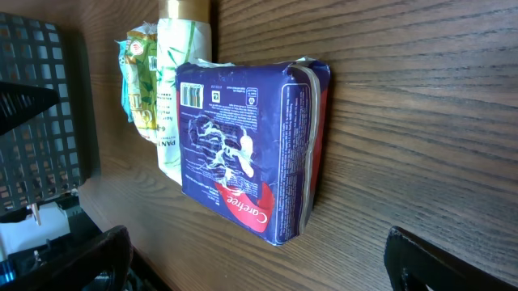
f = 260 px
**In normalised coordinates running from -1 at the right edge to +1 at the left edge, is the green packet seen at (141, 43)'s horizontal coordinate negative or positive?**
positive

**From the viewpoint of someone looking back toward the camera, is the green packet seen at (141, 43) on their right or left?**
right

